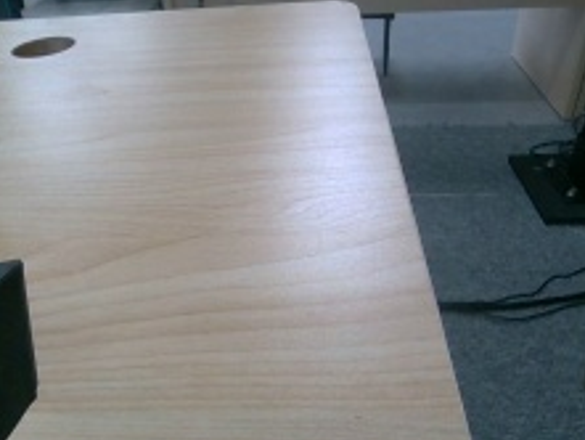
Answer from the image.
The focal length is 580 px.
the spot at pixel (557,115) depth estimate: 175.7 centimetres.
the spot at pixel (146,263) depth from viewpoint: 21.8 centimetres.
distance to the spot at pixel (154,1) minus distance to the spot at pixel (446,356): 286.3 centimetres.
the spot at pixel (104,396) distance to camera: 16.7 centimetres.
